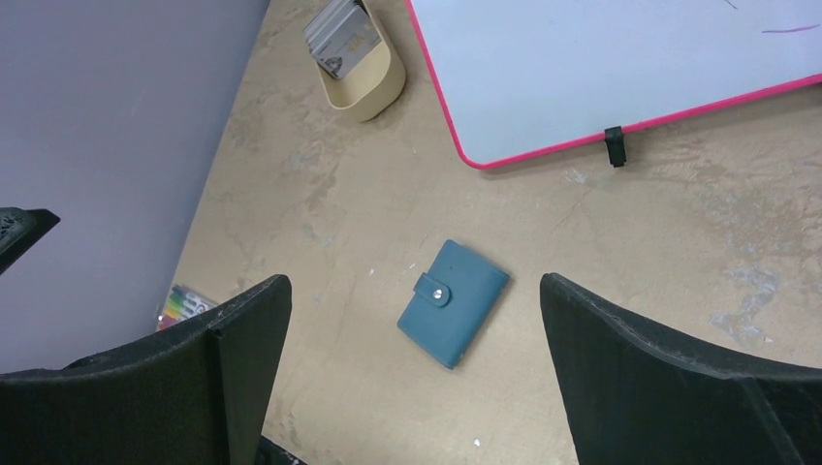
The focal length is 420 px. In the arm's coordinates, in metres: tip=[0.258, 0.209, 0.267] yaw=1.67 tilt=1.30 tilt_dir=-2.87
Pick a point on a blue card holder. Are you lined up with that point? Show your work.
Blue card holder: pixel (458, 291)
Where the gripper would land if lowered straight down: (574, 347)
Offset right in the image ≈ -0.097 m
Offset up in the image ≈ 0.057 m
Image right, in the arm's axes = (cos(yaw), sin(yaw)) = (cos(1.67), sin(1.67)) = (-0.099, 0.995)
Image up, in the arm's axes = (-sin(yaw), cos(yaw)) = (-0.995, -0.099)
Move = offset right * image right + offset up * image up = -0.097 * (-0.099, 0.995) + 0.057 * (-0.995, -0.099) = (-0.047, -0.102) m
Target = tip + move = (0.258, 0.209) + (-0.047, -0.102) = (0.211, 0.107) m
Distance to move = sqrt((-0.047)^2 + (-0.102)^2) = 0.112 m
Lined up (within 0.02 m)? 0.112 >= 0.02, so no
